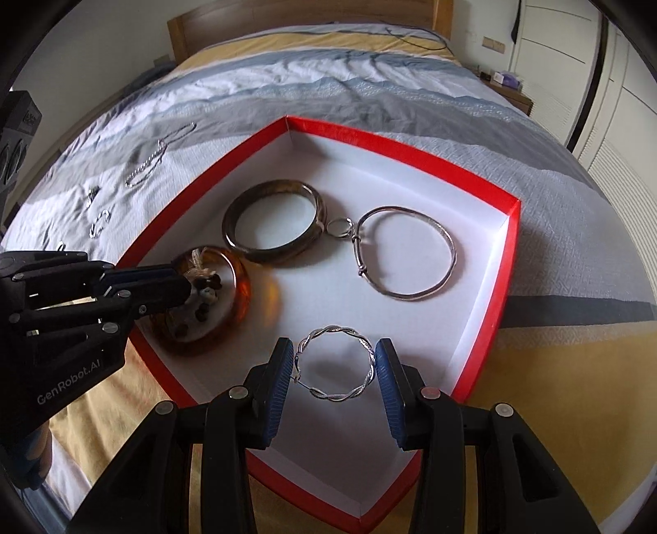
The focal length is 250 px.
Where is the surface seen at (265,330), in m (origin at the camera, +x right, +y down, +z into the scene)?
(-0.039, 0.028, 0.138)

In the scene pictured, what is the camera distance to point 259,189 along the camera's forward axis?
18.5 cm

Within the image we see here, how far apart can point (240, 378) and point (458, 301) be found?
0.438ft

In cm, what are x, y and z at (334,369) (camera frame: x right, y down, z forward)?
(0.0, 4.7, 12.7)

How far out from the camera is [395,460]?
0.100m

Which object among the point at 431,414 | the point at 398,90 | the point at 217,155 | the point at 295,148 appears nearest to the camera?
the point at 431,414

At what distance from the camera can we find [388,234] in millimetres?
165

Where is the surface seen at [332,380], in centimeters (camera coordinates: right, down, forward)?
(-0.1, 5.2, 12.4)

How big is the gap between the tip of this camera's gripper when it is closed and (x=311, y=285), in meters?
0.042

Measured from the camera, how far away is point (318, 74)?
416 millimetres

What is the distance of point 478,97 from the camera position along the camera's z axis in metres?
0.360

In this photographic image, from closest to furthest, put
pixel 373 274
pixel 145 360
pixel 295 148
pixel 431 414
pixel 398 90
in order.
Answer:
1. pixel 431 414
2. pixel 145 360
3. pixel 373 274
4. pixel 295 148
5. pixel 398 90

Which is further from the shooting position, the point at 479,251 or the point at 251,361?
the point at 479,251

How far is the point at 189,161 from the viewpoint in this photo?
0.775ft

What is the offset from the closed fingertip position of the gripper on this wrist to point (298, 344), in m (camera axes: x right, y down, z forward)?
(-0.021, -0.001, 0.005)

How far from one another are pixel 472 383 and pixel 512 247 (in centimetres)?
8.0

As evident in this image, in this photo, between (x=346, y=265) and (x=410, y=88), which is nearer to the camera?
(x=346, y=265)

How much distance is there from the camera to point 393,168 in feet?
0.582

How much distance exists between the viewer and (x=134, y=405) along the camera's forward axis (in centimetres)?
10.8

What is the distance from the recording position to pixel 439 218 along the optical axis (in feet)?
0.553

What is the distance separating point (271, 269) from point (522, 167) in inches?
11.14

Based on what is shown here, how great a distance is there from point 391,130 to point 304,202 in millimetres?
141

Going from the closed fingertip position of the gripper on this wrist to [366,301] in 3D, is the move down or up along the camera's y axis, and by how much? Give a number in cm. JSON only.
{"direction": "up", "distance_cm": 2.4}

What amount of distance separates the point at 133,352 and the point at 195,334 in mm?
55

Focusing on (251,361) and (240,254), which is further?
(240,254)

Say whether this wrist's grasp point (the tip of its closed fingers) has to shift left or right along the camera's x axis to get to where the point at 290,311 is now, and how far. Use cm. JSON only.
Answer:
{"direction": "left", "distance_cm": 2.6}

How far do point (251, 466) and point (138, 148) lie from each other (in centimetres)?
47.1
